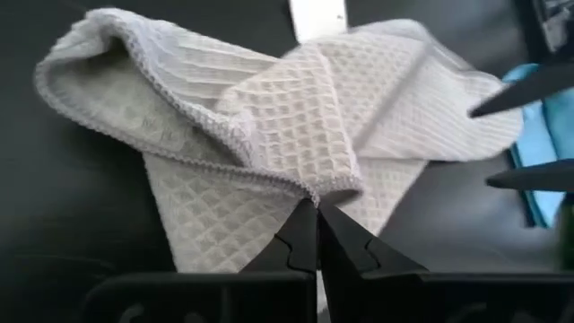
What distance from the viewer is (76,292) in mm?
110

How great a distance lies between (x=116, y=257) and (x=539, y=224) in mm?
450

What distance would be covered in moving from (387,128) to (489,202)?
17.7 centimetres

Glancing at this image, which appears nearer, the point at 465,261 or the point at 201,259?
the point at 201,259

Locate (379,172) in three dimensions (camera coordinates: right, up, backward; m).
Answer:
(0.062, -0.006, -0.200)

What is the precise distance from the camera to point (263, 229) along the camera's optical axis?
0.421 feet

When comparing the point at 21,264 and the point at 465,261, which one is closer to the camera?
the point at 21,264

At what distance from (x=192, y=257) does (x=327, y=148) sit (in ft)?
0.258

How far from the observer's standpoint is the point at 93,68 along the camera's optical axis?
0.371ft

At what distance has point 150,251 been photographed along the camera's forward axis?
12.5 cm

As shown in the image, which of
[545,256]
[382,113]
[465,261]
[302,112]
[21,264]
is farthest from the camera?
[545,256]

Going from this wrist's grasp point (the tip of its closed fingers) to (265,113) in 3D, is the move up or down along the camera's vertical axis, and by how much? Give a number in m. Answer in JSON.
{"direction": "up", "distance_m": 0.044}

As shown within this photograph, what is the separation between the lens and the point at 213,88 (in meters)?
0.140

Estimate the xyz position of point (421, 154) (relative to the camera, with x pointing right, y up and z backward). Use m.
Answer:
(0.101, 0.007, -0.221)

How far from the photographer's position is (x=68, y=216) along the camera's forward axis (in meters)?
0.112

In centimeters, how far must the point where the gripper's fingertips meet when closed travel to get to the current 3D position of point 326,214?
2.0

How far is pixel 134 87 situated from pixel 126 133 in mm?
19

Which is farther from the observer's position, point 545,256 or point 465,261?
point 545,256

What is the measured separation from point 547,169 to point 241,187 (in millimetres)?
143

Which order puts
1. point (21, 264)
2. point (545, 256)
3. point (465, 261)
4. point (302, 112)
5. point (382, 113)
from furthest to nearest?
1. point (545, 256)
2. point (465, 261)
3. point (382, 113)
4. point (302, 112)
5. point (21, 264)

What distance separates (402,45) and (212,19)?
142 millimetres

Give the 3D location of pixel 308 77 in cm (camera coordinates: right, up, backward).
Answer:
(1.1, 4.7, -15.9)

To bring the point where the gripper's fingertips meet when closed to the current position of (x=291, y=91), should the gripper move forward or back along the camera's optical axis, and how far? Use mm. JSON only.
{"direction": "forward", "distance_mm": 43}

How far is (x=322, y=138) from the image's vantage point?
0.472ft

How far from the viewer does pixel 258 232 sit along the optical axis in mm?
128

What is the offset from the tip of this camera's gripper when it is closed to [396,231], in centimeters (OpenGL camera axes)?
(6.9, -3.0, -10.3)

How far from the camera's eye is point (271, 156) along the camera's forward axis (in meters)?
0.138
